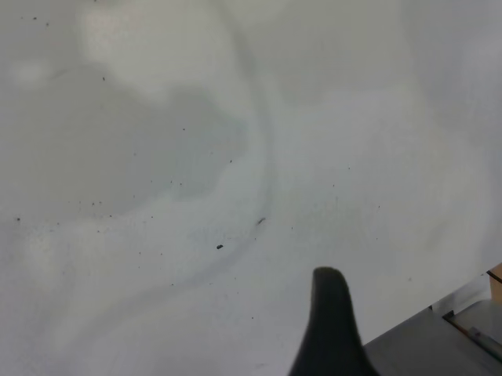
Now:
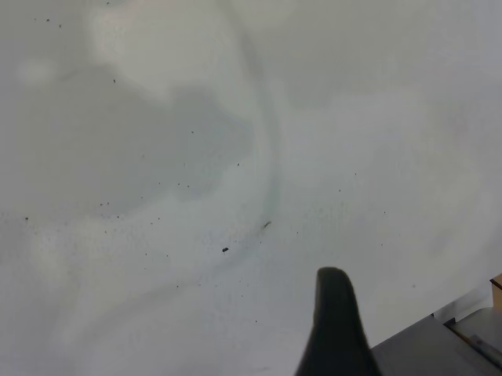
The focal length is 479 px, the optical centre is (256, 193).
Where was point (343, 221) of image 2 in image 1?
[338, 216]
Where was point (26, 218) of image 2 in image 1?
[18, 219]
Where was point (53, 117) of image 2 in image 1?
[43, 117]
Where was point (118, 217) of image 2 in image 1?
[111, 216]
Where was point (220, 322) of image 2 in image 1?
[216, 319]
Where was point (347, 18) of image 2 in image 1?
[338, 12]
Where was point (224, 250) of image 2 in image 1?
[219, 247]
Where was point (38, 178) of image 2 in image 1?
[29, 179]
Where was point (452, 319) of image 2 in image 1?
[451, 311]
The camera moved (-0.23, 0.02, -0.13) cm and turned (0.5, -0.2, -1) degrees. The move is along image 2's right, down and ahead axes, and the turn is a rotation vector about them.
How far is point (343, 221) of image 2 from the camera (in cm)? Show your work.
Match in image 1: (338, 216)
Lens distortion: small
Corrected for the turn = (338, 216) rotated by (-0.5, 0.2, 1) degrees = (339, 222)
Shift in x = 339 - 343 = -4 px, too small to triangulate
Depth ≈ 31.2 cm
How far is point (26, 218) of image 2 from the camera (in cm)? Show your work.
Match in image 1: (18, 219)
Lens distortion: small
Corrected for the turn = (18, 219) rotated by (-0.5, 0.2, 1) degrees = (20, 219)
Shift in x = 20 - 26 = -6 px, too small to triangulate
Depth ≈ 23.7 cm
